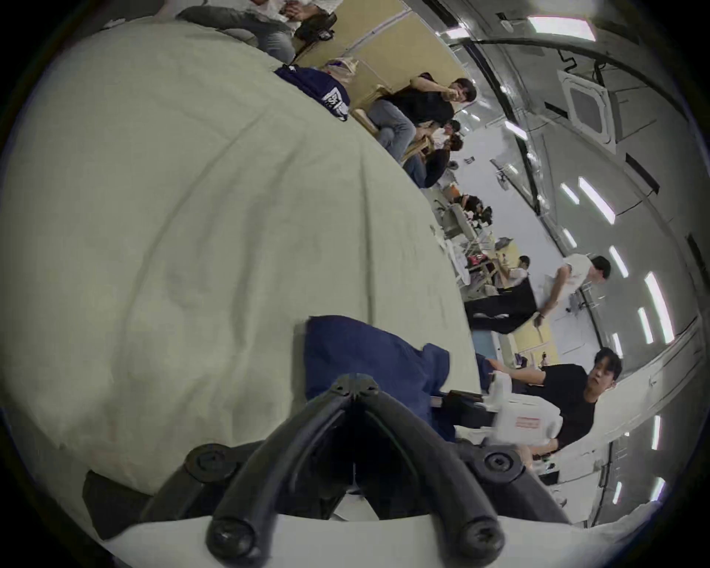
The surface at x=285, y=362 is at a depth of 7.2 in.
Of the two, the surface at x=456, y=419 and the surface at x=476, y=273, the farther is the surface at x=476, y=273.
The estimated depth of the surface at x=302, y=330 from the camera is 8.3 in.
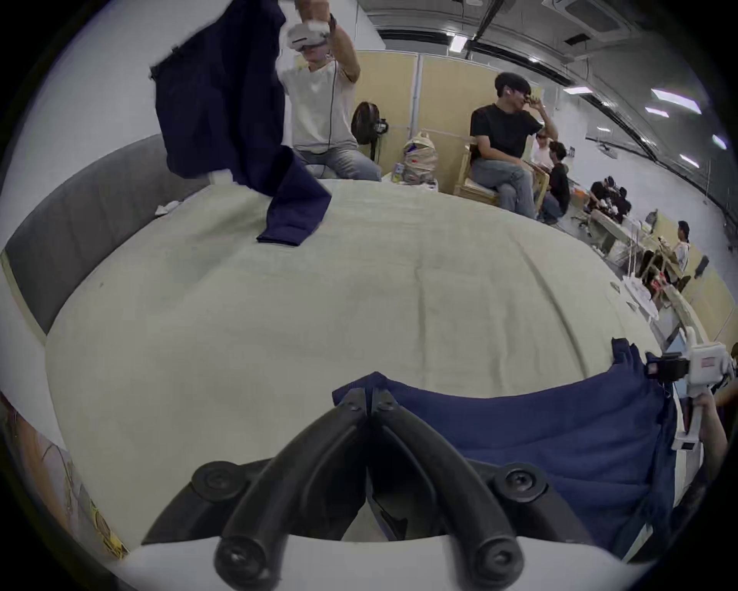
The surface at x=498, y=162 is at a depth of 38.7 in.
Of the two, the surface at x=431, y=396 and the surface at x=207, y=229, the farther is the surface at x=207, y=229.
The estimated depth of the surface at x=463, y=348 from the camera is 10.1 in.
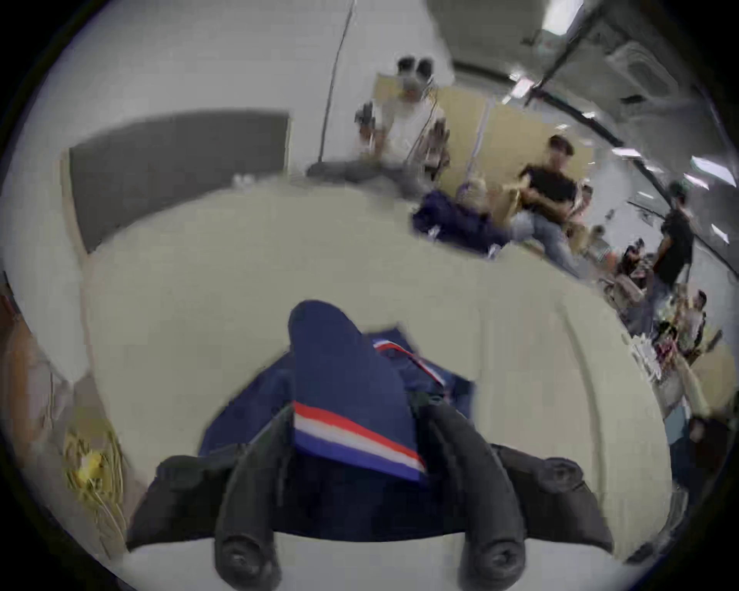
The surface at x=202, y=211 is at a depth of 22.2 in.
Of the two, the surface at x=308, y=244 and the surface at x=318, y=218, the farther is the surface at x=318, y=218.
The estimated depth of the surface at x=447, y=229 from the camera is 24.2 in.
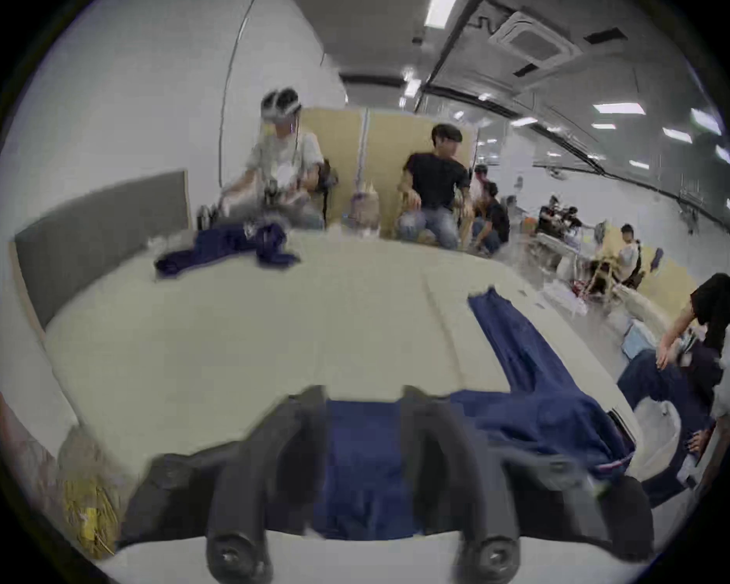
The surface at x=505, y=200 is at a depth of 234.5 in.
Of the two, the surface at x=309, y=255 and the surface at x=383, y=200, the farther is the surface at x=383, y=200.
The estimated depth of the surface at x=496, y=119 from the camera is 198.0 in.
